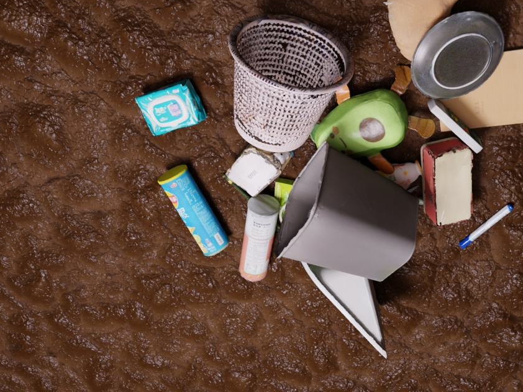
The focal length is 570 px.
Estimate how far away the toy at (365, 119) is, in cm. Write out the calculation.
Edges: (311, 133), (406, 89)
Physical size across the line of sight ~ 20.7 cm
Apparent size = sqrt((406 - 311)**2 + (133 - 89)**2) = 105 px
Depth = focal length * physical size / apparent size = 570 * 20.7 / 105 = 112.4 cm
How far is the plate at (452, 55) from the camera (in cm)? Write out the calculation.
Edges: (412, 57), (502, 56)
Physical size across the line of sight ~ 16.0 cm
Apparent size = sqrt((502 - 412)**2 + (57 - 56)**2) = 90 px
Depth = focal length * physical size / apparent size = 570 * 16.0 / 90 = 101.3 cm
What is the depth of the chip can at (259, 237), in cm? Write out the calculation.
Edges: (264, 194), (253, 281)
Physical size across the line of sight ~ 20.0 cm
Apparent size = sqrt((264 - 253)**2 + (281 - 194)**2) = 88 px
Depth = focal length * physical size / apparent size = 570 * 20.0 / 88 = 129.5 cm
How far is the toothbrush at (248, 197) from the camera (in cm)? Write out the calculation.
Edges: (224, 173), (280, 226)
Physical size across the line of sight ~ 17.5 cm
Apparent size = sqrt((280 - 224)**2 + (226 - 173)**2) = 77 px
Depth = focal length * physical size / apparent size = 570 * 17.5 / 77 = 129.5 cm
